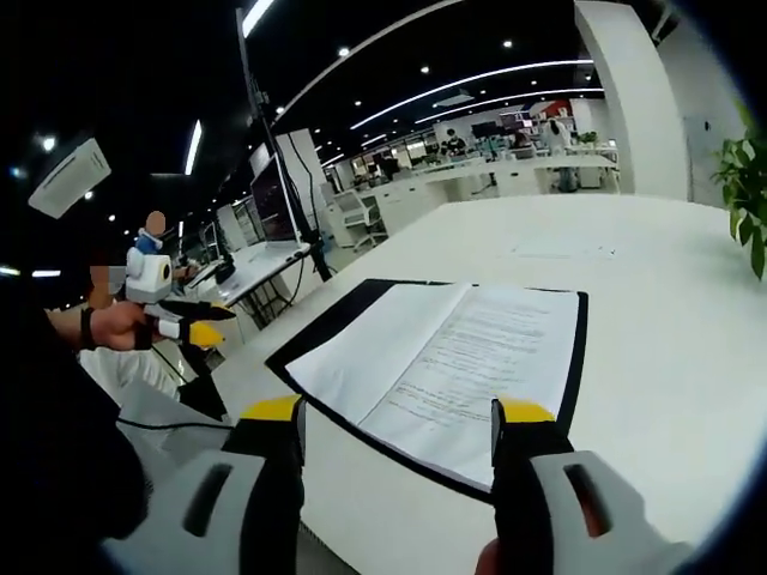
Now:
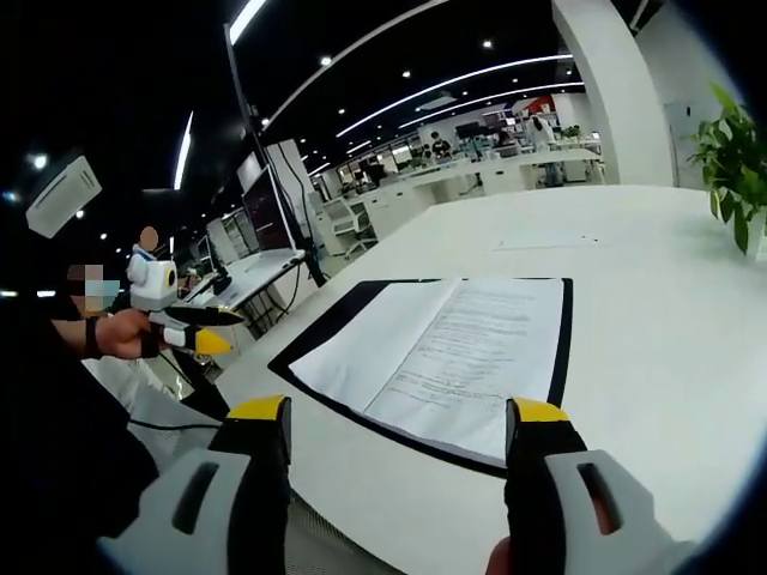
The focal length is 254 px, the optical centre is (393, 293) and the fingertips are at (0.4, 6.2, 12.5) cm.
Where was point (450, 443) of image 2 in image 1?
[450, 469]
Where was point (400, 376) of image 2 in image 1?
[400, 389]
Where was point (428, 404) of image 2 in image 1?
[428, 422]
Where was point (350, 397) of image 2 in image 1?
[347, 405]
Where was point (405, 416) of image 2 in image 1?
[403, 433]
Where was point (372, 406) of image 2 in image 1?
[368, 419]
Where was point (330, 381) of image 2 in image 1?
[326, 386]
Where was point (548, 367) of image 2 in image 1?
[559, 388]
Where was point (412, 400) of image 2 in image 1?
[412, 416]
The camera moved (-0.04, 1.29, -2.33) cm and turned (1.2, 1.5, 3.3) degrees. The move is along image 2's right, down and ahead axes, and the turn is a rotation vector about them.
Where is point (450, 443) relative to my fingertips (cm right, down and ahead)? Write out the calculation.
Same point in image 1: (450, 469)
Lens distortion: too large to triangulate
Estimated depth ≈ 19.4 cm
Right of the camera ≈ 5.0 cm
Down from the camera ≈ 13.4 cm
Offset = (right, down, depth) − fingertips = (5.0, 13.4, 19.4) − (0.4, 6.2, 12.5) = (4.6, 7.2, 6.9) cm
Between the fingers? no
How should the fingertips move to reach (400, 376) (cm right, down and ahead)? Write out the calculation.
Same point in image 1: (400, 389)
Lens distortion: small
Without the rotation = (400, 389) rotated by (-1.2, -1.5, -3.3) degrees = (399, 395)
Shift in y = 395 − 376 = 19 px
Pixels from centre = 395 − 293 = 102 px
Depth = (focal length × move down − pixels from centre × move ahead) / shift = (254 × 1.29 − 102 × (-2.33)) / 19 = (327.66 − (-237.66)) / 19 = 565.32 / 19 = 29.8 cm
Right of the camera ≈ 0.9 cm
Down from the camera ≈ 10.2 cm
Offset = (right, down, depth) − fingertips = (0.9, 10.2, 29.8) − (0.4, 6.2, 12.5) = (0.5, 4.0, 17.3) cm
Between the fingers? no
